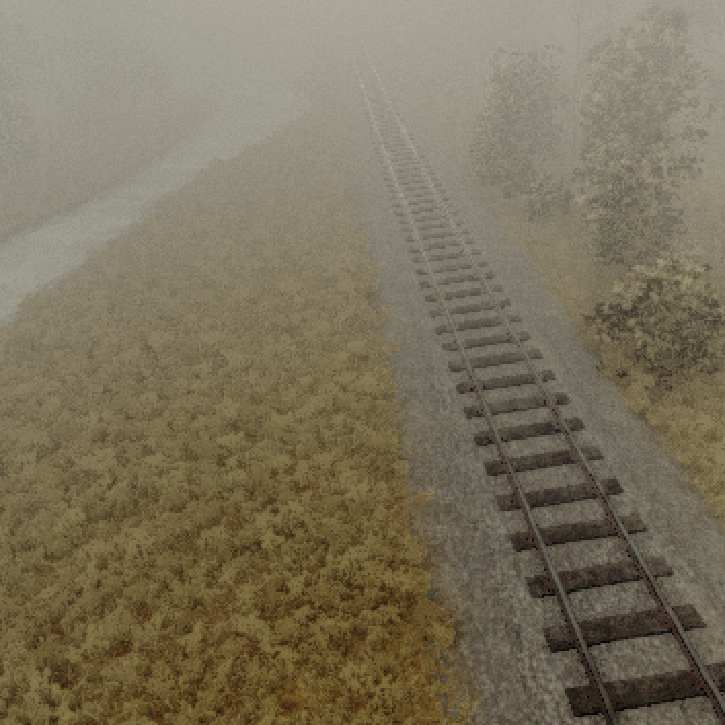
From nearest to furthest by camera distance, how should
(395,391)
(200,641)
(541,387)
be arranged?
(200,641) → (541,387) → (395,391)

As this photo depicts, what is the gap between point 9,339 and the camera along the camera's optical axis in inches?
906

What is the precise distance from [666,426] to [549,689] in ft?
24.4

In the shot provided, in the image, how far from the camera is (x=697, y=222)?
943 inches

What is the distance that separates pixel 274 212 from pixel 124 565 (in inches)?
778

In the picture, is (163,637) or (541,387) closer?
(163,637)

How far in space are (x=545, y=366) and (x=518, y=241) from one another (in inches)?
332

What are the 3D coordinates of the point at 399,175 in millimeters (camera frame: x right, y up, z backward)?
(1865, 9387, -31808)

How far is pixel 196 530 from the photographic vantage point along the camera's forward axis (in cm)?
1468

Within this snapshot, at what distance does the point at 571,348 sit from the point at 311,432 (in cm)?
746

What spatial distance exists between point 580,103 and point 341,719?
68.0 feet

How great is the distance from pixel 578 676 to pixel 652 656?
1.22 m

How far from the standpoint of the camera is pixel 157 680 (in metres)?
11.5

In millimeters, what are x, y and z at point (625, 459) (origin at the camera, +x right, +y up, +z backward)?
(5640, -1989, -14315)

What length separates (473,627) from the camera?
11674 mm

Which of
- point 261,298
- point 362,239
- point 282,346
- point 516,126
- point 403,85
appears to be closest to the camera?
point 282,346

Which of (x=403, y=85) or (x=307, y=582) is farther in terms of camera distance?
(x=403, y=85)

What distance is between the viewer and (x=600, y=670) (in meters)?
10.6

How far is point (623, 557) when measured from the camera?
1219 centimetres

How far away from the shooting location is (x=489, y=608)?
1188 centimetres

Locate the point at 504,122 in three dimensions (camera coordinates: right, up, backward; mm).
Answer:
(6280, 10682, -27965)

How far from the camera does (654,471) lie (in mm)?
13988
